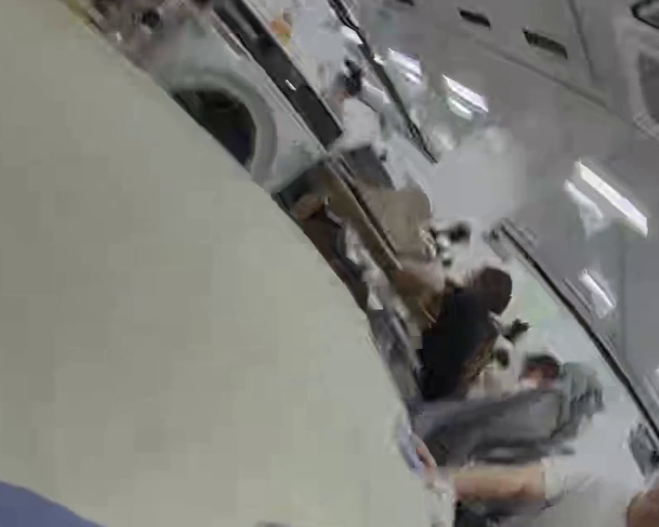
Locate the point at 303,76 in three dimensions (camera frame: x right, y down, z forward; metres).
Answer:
(-0.057, -0.562, 1.359)

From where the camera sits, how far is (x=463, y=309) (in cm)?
179.5

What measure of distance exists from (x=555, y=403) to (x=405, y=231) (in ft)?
2.738

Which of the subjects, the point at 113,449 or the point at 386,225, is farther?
the point at 386,225

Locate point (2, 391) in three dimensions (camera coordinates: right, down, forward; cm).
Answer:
(-13.8, 5.1, 15.9)

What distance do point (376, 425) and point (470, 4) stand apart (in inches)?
368.70

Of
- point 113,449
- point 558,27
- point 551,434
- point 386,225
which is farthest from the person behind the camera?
point 558,27

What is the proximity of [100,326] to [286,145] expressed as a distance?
4.203 ft

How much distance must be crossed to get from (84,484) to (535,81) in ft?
28.214

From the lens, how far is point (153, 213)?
1.452 ft

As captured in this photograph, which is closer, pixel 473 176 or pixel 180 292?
pixel 180 292

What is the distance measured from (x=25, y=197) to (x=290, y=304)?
48.4cm

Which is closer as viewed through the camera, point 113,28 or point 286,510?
point 286,510

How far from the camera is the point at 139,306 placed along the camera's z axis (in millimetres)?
310

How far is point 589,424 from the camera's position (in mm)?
1420

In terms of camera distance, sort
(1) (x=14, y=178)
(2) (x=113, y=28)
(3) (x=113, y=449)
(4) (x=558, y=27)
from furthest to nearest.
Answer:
1. (4) (x=558, y=27)
2. (2) (x=113, y=28)
3. (1) (x=14, y=178)
4. (3) (x=113, y=449)

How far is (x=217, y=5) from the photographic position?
1158 mm

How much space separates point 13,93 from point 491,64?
896.2 centimetres

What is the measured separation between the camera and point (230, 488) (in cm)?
27.4

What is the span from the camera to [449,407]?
149.3cm

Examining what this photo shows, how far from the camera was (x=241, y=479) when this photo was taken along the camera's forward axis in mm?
294

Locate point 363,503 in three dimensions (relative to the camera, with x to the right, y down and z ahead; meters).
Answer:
(0.048, 0.266, 0.483)

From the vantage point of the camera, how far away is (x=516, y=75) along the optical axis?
752.7cm
